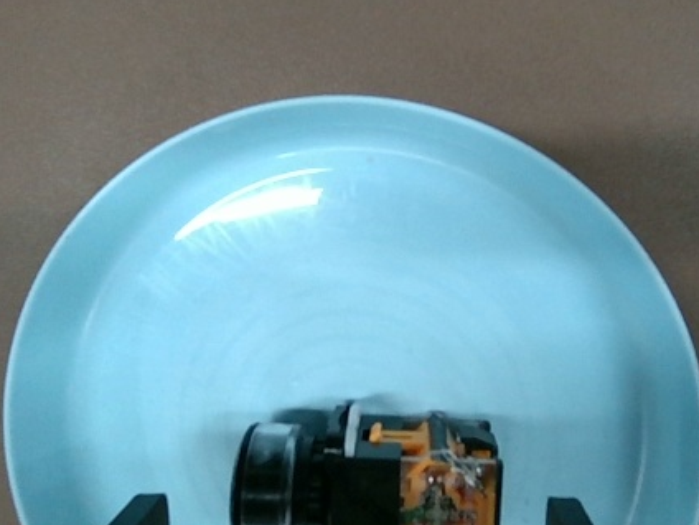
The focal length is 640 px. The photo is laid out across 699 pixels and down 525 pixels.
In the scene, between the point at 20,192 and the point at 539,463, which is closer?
the point at 539,463

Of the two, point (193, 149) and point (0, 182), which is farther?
point (0, 182)

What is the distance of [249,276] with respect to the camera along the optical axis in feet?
0.569

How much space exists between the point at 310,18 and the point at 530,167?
70mm

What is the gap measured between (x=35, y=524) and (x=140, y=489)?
2.8 cm

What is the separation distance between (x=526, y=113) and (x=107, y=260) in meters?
0.117

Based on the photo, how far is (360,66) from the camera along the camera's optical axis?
6.76 inches

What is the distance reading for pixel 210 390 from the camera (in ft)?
0.591

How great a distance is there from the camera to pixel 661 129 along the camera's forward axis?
16.2 cm

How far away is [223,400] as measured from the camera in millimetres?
180

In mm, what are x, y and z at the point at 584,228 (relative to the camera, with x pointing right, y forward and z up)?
(58, 154, 8)

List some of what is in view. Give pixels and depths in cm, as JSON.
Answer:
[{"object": "orange switch", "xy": [403, 492], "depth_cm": 15.2}, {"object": "light blue plate", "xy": [360, 251], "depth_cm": 16.8}]

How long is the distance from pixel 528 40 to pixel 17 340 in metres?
0.154

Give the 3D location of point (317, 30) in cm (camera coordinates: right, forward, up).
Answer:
(-0.8, 17.2, 6.1)

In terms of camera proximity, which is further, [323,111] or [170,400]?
[170,400]

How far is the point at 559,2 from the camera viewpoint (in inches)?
6.40

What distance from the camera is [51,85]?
185 mm

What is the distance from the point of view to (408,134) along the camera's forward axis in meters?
0.158
